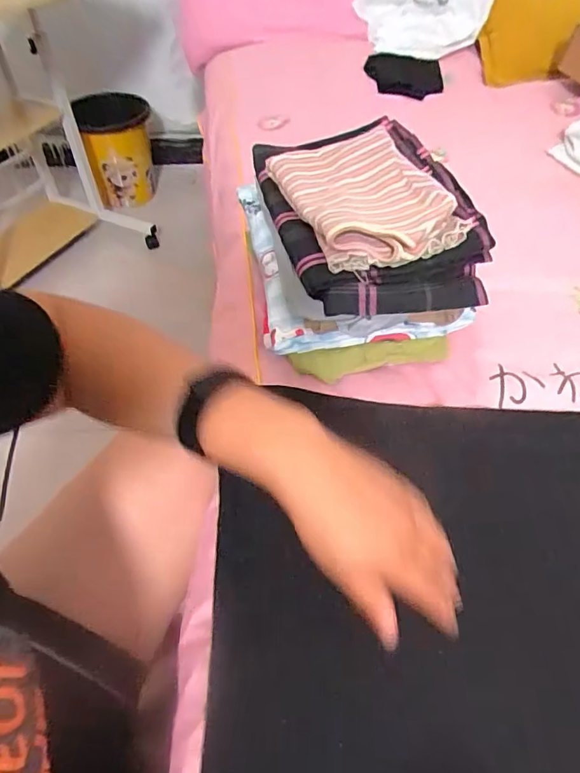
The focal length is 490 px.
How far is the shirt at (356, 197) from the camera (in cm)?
50.4
